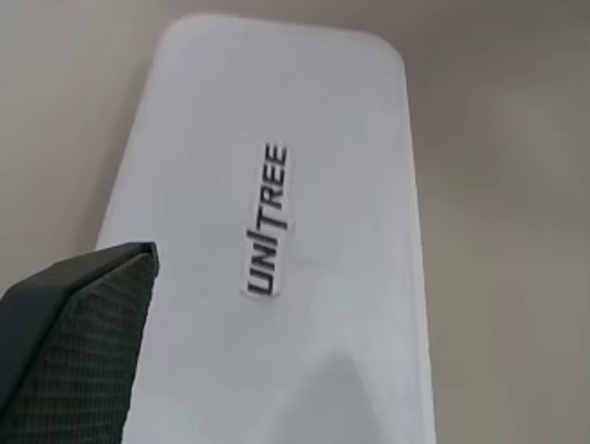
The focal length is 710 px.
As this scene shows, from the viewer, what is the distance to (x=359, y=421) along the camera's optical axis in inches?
6.42

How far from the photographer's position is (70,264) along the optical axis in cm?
9.0

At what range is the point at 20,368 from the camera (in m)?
0.065

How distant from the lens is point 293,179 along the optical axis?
8.17 inches

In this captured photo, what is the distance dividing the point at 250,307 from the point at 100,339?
0.099 meters

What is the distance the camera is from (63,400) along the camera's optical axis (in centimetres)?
7.1

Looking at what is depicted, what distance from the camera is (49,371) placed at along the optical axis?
0.223 ft

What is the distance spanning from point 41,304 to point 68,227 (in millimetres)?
142

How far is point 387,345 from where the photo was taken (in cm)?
17.8

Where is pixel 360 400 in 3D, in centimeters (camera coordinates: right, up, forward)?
(1.6, -4.3, 16.7)

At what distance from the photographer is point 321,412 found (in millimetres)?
164

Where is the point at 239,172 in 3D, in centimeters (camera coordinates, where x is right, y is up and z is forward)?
(-1.6, 1.4, 20.6)

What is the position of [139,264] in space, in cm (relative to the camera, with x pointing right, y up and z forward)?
(-2.1, -0.6, 9.8)

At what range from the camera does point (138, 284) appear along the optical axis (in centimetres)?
9.7
